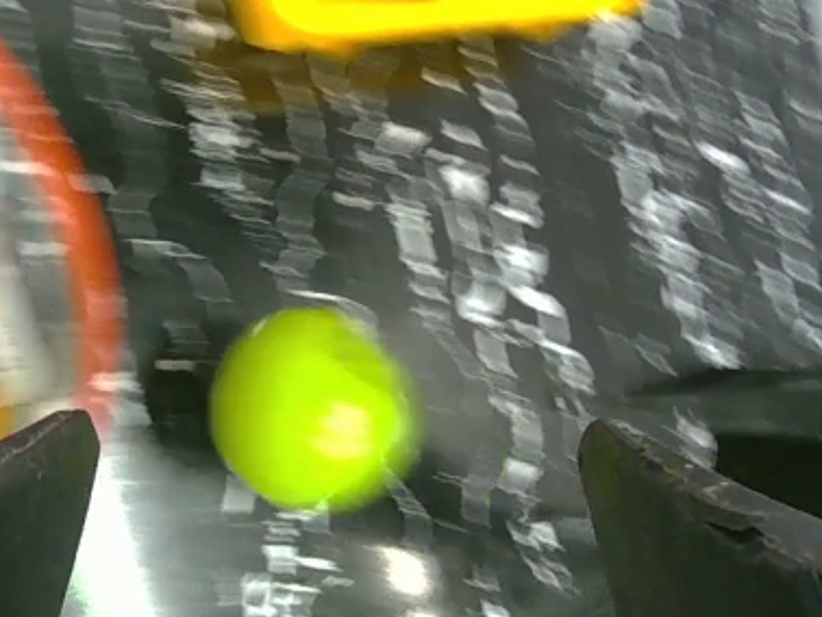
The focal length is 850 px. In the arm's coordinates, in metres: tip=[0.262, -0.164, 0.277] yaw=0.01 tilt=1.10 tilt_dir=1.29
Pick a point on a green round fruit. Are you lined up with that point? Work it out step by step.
Green round fruit: pixel (314, 422)
Spot straight below the gripper: (46, 448)
Error right in the image ≈ 0.080 m
Error up in the image ≈ 0.010 m
Image right, in the arm's axes = (cos(yaw), sin(yaw)) = (cos(0.01), sin(0.01)) = (1.000, 0.010)
Image up, in the arm's axes = (-sin(yaw), cos(yaw)) = (-0.010, 1.000)
Move = error right × image right + error up × image up = 0.080 × (1.000, 0.010) + 0.010 × (-0.010, 1.000) = (0.080, 0.011) m
Goal = tip + move = (0.262, -0.164) + (0.080, 0.011) = (0.342, -0.153) m
Length of the move = √(0.080² + 0.011²) = 0.081 m
Lined up (within 0.02 m)? 0.081 ≥ 0.02, so no
